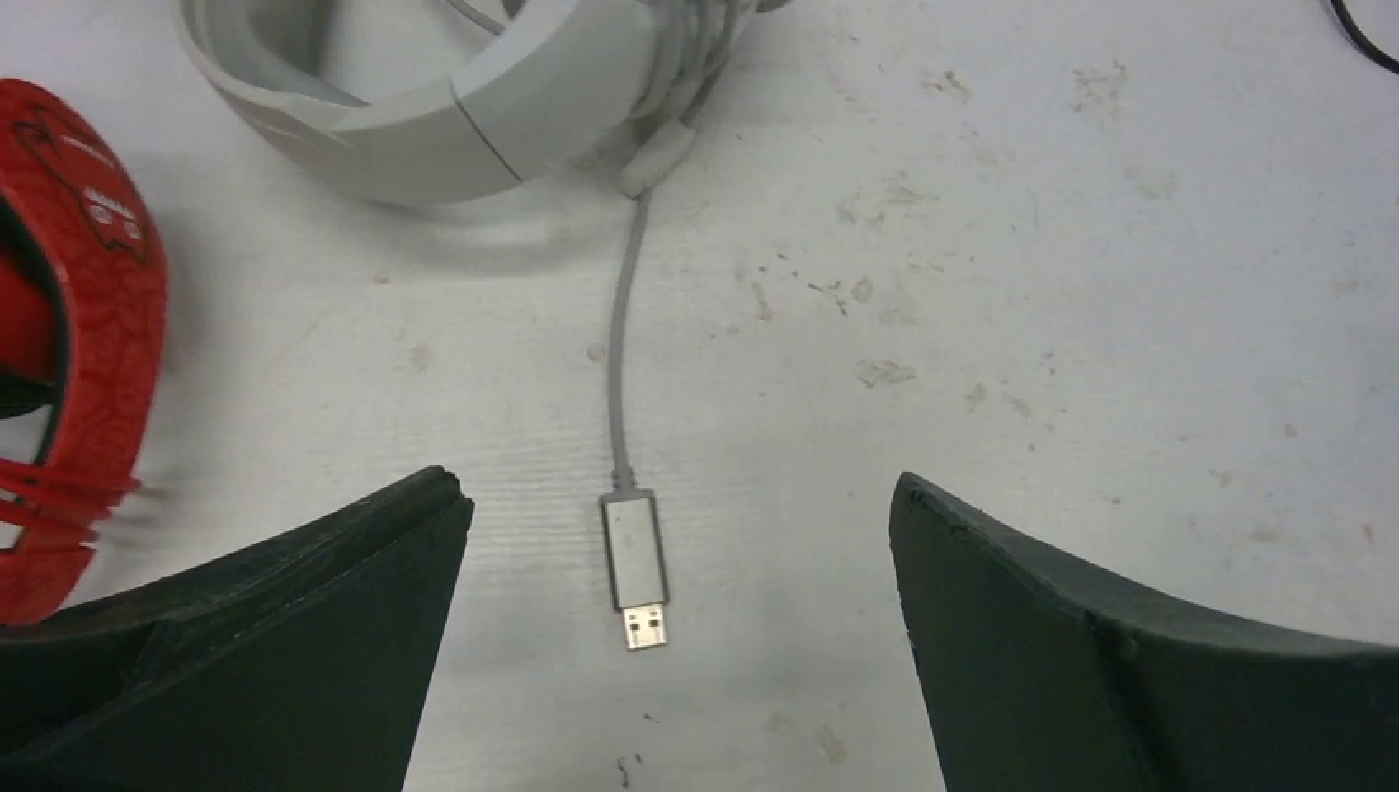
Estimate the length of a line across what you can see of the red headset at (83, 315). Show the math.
True size ~ 12.2 cm
Edge pixels: (83, 119), (83, 570)
Size in the image = 570 - 119 = 451 px
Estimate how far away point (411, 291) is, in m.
0.241
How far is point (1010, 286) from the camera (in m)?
0.268
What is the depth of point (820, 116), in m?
0.281
